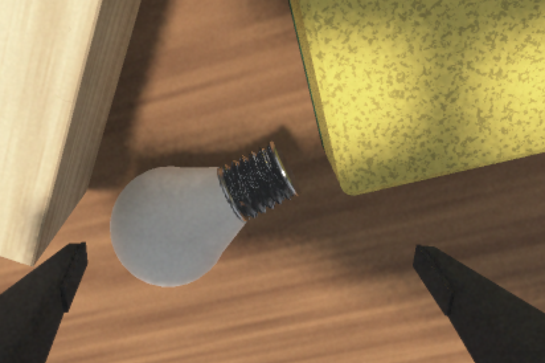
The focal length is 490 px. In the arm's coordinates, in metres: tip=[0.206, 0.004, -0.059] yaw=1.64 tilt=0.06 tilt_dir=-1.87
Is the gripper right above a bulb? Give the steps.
Bulb: at (193, 213)
Spot straight below the gripper: (249, 216)
Offset right in the image ≈ -0.015 m
Offset up in the image ≈ 0.006 m
Image right, in the arm's axes = (cos(yaw), sin(yaw)) = (cos(1.64), sin(1.64)) = (-0.069, 0.998)
Image up, in the arm's axes = (-sin(yaw), cos(yaw)) = (-0.998, -0.069)
Move = offset right · image right + offset up · image up = -0.015 · (-0.069, 0.998) + 0.006 · (-0.998, -0.069) = (-0.005, -0.015) m
New position = tip + move = (0.206, 0.004) + (-0.005, -0.015) = (0.201, -0.011) m
Length of the move = √((-0.005)² + (-0.015)²) = 0.016 m
Lined up (within 0.02 m)? 0.016 < 0.02, so yes
